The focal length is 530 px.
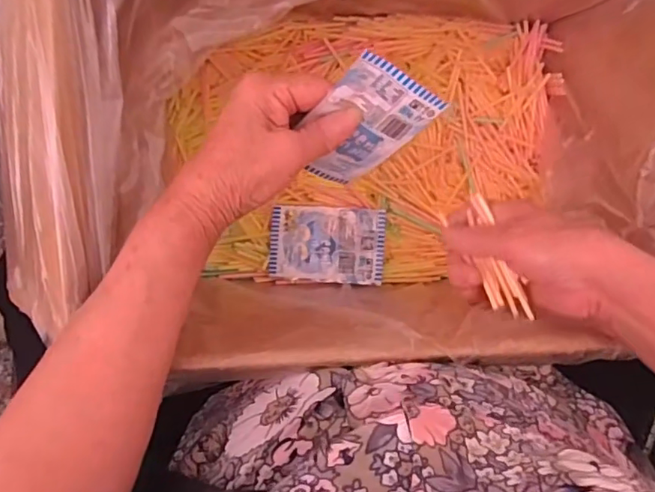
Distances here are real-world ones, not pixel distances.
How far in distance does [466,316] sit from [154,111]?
0.838 ft

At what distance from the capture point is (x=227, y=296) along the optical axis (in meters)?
0.407

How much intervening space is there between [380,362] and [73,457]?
17.4 cm

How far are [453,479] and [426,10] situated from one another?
16.57 inches

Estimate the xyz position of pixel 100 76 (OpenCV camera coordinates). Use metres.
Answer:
(-0.127, -0.095, 0.298)

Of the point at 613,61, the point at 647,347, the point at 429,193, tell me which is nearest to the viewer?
the point at 647,347

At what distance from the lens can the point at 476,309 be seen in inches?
15.00

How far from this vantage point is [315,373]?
0.325 metres

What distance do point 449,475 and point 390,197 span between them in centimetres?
32.4

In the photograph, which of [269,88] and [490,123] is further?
[490,123]

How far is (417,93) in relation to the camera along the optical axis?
32.0 centimetres

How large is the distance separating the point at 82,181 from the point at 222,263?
0.213 m

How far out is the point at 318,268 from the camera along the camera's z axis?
496 millimetres

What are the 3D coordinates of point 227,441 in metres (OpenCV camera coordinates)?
(-0.058, 0.114, 0.310)

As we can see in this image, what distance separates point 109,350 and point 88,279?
0.064 metres

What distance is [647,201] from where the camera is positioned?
1.223ft

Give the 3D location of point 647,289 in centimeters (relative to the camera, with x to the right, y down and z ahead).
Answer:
(18.5, 2.5, 30.7)

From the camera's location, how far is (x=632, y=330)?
31.8cm

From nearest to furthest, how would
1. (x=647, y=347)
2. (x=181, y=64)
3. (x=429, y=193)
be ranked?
(x=647, y=347), (x=181, y=64), (x=429, y=193)

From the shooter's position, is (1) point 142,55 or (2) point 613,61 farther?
(2) point 613,61

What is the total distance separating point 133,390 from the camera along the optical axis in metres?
0.272

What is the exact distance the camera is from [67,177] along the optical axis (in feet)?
0.966

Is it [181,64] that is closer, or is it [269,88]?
[269,88]
